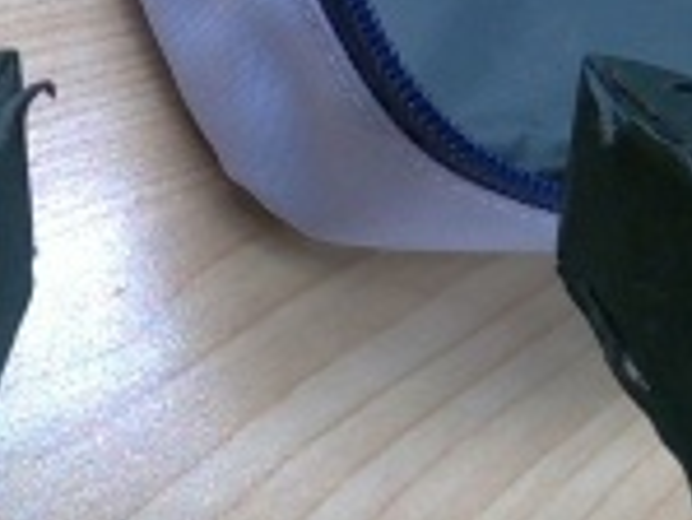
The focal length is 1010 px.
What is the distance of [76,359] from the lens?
0.138m

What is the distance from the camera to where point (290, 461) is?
14.6 centimetres

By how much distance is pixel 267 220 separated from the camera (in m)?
0.162

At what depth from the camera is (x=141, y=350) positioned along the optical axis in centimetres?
14.3

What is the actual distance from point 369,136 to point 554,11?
89 millimetres

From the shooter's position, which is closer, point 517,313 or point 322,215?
point 322,215

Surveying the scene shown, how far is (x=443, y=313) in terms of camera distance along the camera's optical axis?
17.0 cm

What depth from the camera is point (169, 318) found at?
14.7 centimetres

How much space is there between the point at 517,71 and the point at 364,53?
0.228 feet

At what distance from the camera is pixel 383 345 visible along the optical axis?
0.531 ft

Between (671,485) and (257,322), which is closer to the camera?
(257,322)

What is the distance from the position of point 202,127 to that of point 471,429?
2.46 inches

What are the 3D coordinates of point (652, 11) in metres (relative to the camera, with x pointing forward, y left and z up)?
(0.218, -0.065, 0.053)

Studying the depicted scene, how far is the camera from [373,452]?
0.503 ft

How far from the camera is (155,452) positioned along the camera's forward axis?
13.8 centimetres

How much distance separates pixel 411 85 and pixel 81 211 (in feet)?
0.181

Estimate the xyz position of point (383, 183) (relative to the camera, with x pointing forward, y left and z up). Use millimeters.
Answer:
(137, -5, 11)

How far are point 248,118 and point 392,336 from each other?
0.141 ft

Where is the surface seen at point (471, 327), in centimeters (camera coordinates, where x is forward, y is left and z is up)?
(17.1, -2.0, -1.1)
